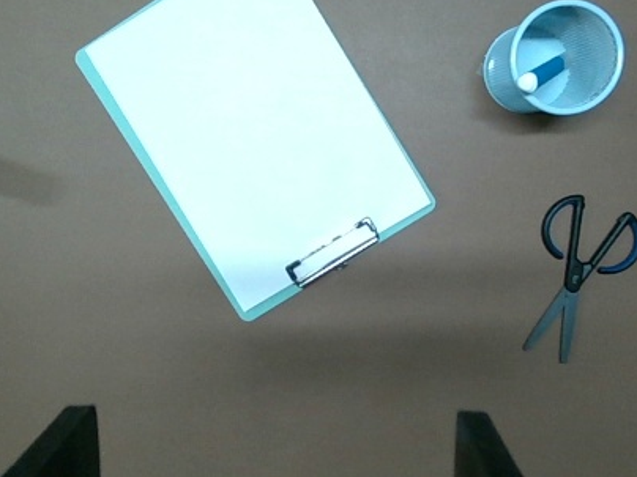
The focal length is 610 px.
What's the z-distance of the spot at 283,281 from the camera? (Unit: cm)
59.9 centimeters

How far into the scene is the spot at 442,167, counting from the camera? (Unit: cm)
58.0 centimeters

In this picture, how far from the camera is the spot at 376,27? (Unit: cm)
56.4 centimeters

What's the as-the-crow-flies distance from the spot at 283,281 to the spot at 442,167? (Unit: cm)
18.8 centimeters

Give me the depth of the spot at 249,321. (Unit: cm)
60.8 centimeters

